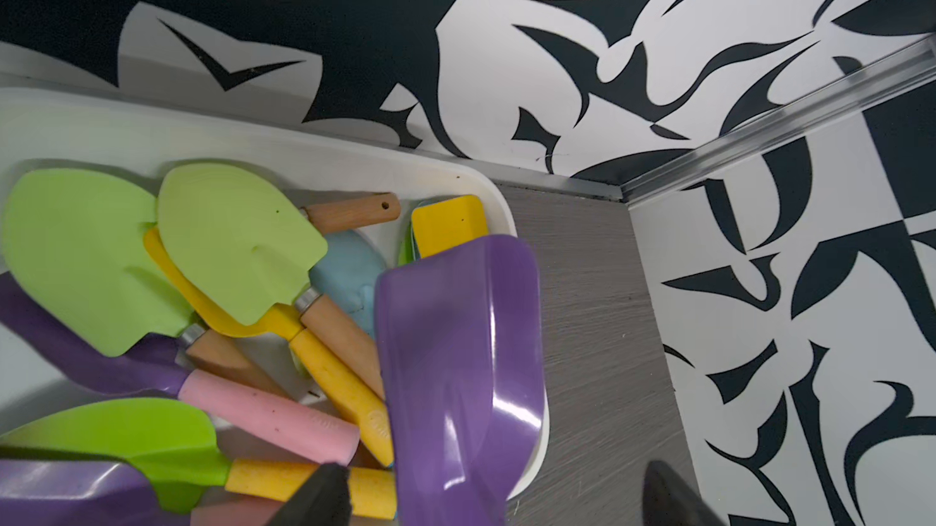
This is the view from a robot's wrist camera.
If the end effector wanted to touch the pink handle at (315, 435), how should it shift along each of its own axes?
0.098 metres to the left / 0.112 metres down / 0.110 metres forward
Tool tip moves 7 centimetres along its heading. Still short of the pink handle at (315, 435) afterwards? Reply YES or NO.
YES
